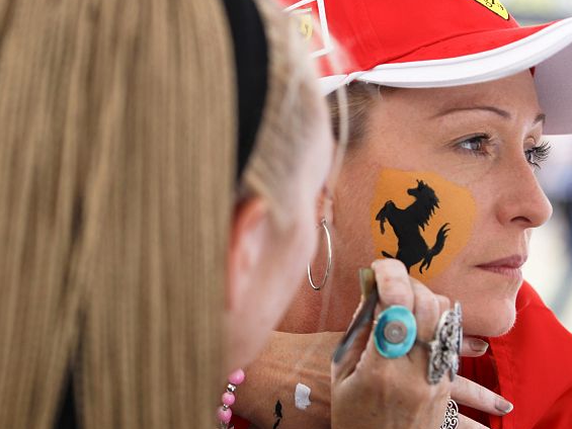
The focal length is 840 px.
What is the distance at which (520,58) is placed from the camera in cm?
132

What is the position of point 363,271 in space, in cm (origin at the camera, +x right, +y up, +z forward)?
(12, -8, 125)

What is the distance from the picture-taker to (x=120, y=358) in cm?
73

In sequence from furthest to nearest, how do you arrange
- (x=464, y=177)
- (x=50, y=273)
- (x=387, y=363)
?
1. (x=464, y=177)
2. (x=387, y=363)
3. (x=50, y=273)

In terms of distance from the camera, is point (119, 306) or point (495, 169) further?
point (495, 169)

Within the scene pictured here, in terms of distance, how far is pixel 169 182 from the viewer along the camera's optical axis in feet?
2.36

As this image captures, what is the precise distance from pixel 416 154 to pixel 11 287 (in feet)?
2.77

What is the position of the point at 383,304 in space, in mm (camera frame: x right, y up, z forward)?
(140, -129, 1212)

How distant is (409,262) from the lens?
1401 mm

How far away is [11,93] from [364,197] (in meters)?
0.80

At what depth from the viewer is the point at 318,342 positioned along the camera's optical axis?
1.44 m

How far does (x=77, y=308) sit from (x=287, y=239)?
0.75 ft

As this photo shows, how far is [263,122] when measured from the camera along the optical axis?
0.80m

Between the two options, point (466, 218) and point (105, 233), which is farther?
point (466, 218)

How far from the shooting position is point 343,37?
1444 millimetres

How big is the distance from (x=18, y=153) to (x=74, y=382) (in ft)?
0.68

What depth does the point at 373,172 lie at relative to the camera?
4.66 ft

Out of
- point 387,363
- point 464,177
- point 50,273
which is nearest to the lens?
point 50,273

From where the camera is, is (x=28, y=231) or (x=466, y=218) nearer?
(x=28, y=231)

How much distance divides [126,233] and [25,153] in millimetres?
108

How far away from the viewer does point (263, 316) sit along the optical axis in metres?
0.87

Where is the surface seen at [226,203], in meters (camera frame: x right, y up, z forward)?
(-0.05, 0.01, 0.75)

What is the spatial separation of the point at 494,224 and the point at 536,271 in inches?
347
